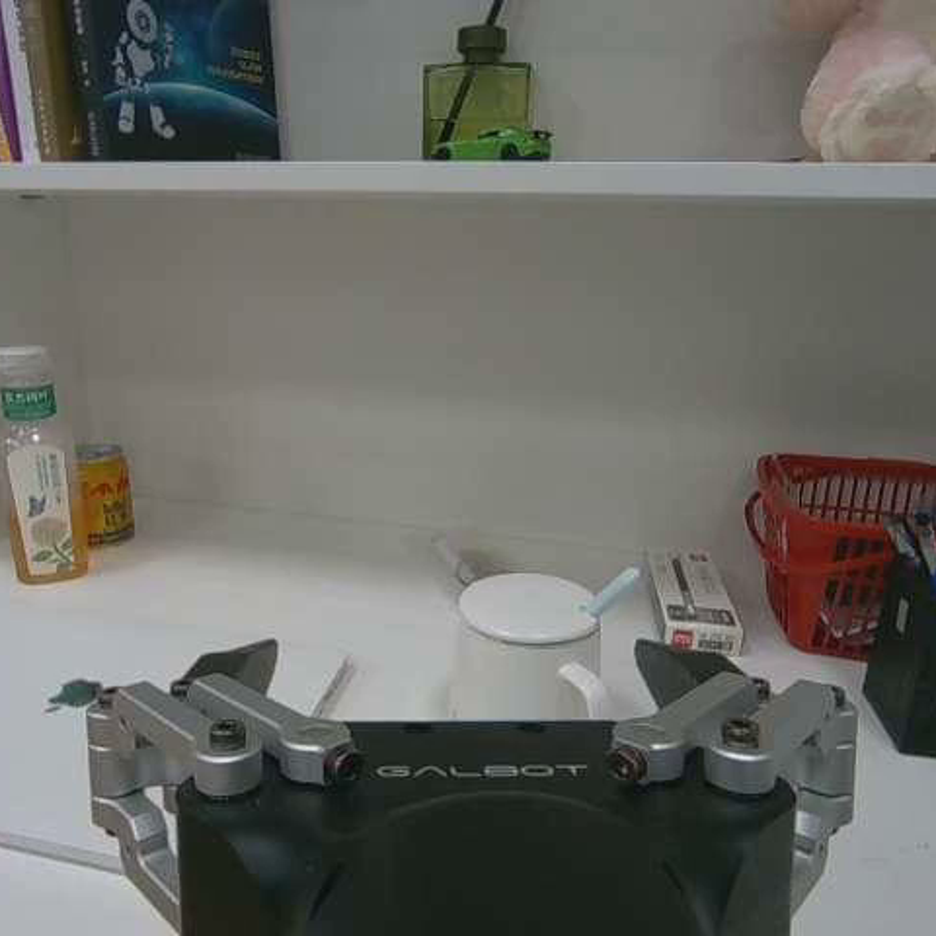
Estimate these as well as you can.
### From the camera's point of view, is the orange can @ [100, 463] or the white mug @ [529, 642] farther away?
orange can

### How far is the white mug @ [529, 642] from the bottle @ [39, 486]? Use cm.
44.8

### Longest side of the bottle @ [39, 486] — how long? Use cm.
20.2

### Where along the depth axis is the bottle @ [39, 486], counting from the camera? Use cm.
64.1

